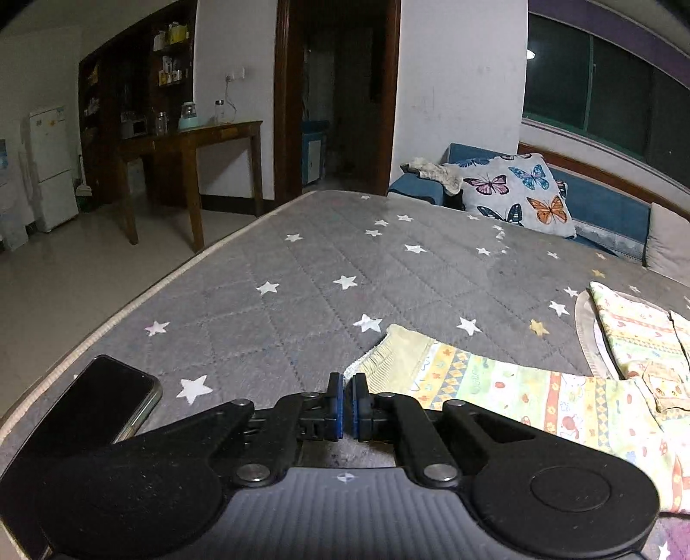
Prompt: Is the gap between the camera and the spot at (587, 346) smaller than 0.48 m?
Response: yes

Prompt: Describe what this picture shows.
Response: A black gripper reaches over a grey star-patterned quilted cover with a smartphone and a colourful patterned garment on it, in a room with a sofa, a wooden table and shelves behind.

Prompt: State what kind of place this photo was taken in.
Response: Inside a home

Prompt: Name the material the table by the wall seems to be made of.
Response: Brown wood

Prompt: Along the viewing direction, how far away is the spot at (598, 159)?
Response: approx. 1.66 m

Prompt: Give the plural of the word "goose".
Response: Geese

Prompt: closest to cam between the spot at (326, 404) and the blue sofa located at (603, 207)?
Response: the spot at (326, 404)

